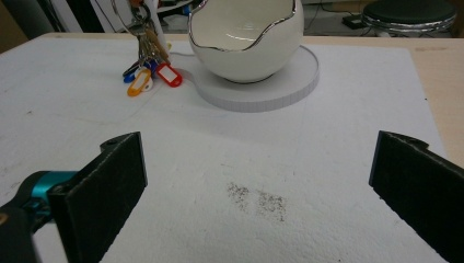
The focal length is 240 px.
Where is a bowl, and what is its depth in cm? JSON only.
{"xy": [245, 32], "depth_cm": 32.4}
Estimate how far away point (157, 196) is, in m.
0.206
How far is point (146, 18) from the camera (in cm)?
31.3
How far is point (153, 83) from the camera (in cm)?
35.0
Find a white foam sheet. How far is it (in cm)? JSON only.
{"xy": [259, 195], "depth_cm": 19.5}
